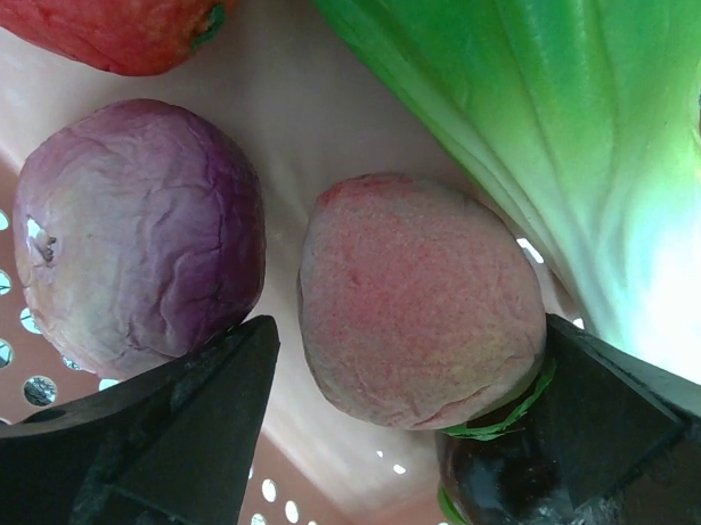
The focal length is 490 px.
Query: what is distance of the spot at pixel (618, 384) to the camera
(Unit: inches)
Result: 3.4
Query: Distance of the spot at pixel (485, 405) relative to the spot at pixel (420, 147) in inches?
Result: 3.3
Query: For this image, is the spot at pixel (420, 147) less than 11 in away from the camera?
Result: Yes
Query: How long would a straight line from the spot at pixel (340, 317) to the spot at pixel (652, 100) be in inches?
Result: 3.1
Query: Give the depth of the spot at pixel (594, 254) relative to the camera. (Unit: inches)
Result: 4.4
Query: Need the closer of the spot at pixel (393, 193) and the spot at pixel (652, 100) to the camera.
Result: spot at pixel (652, 100)
Query: From where this photo was taken, how far away is the spot at pixel (340, 317) in inches?
Result: 4.6
Query: Give me the range from the camera to the spot at pixel (485, 405). (Unit: inches)
Result: 4.6
